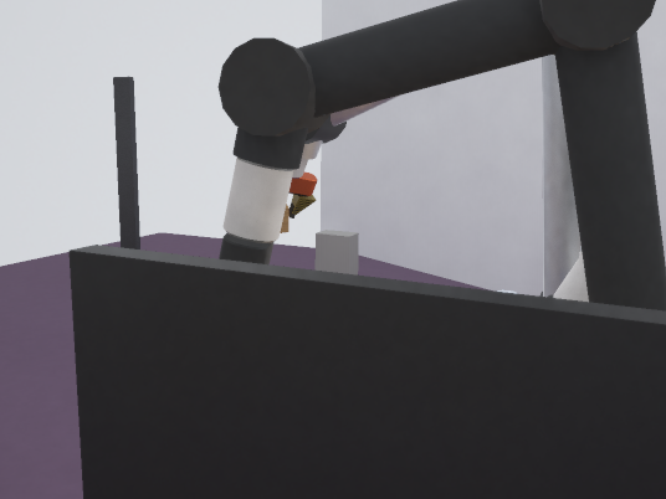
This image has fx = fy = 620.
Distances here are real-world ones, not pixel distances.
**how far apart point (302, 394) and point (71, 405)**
259.2 centimetres

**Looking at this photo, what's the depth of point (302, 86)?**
54.2 centimetres

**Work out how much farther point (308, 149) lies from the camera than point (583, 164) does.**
52.8 centimetres

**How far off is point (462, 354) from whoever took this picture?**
26.5 centimetres

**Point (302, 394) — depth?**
30.5 centimetres

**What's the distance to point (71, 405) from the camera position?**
259.6 centimetres

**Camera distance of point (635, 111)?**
50.3 centimetres

